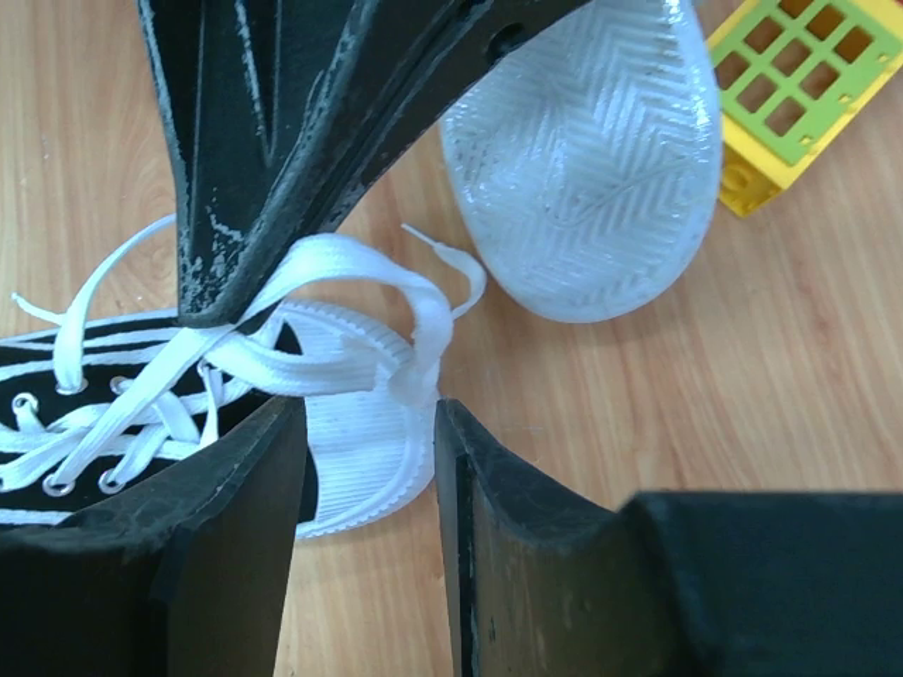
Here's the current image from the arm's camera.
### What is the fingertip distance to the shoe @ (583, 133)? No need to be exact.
The gap from the gripper tips to the shoe @ (583, 133) is around 13 cm.

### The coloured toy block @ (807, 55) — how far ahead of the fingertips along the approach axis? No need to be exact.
The coloured toy block @ (807, 55) lies ahead of the gripper tips, along the gripper axis, by 16 cm.

